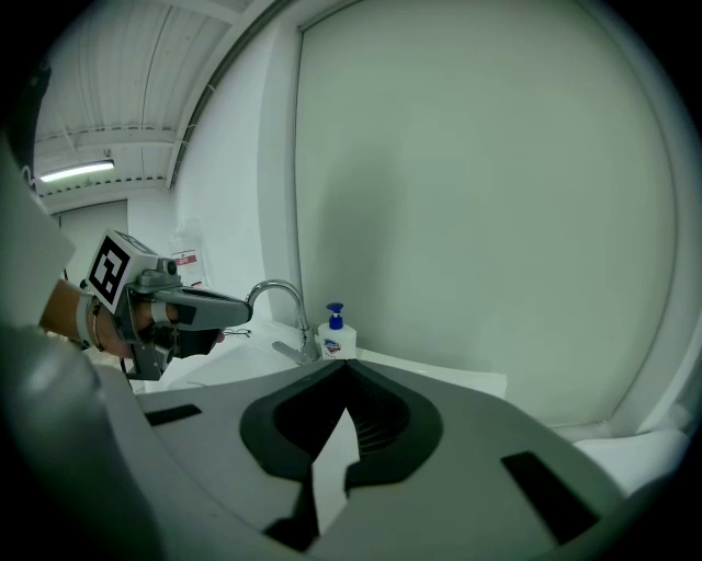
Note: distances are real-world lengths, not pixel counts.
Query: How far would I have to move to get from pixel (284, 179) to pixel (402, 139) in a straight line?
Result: 19.5 inches.
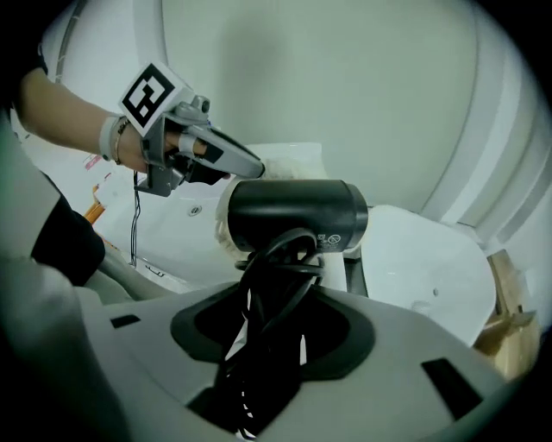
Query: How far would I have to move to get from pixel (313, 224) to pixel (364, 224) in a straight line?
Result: 1.9 inches.
